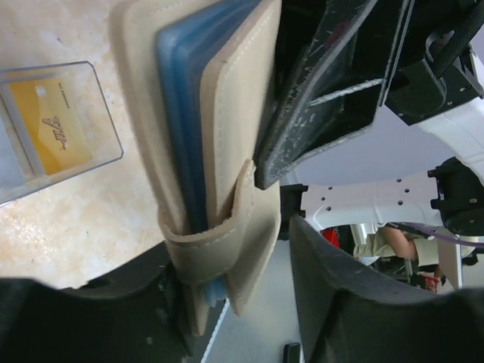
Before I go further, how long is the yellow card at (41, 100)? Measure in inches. ~3.4 in
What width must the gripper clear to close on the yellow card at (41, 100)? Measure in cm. ~5.0 cm
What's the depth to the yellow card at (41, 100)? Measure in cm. ~30.3 cm
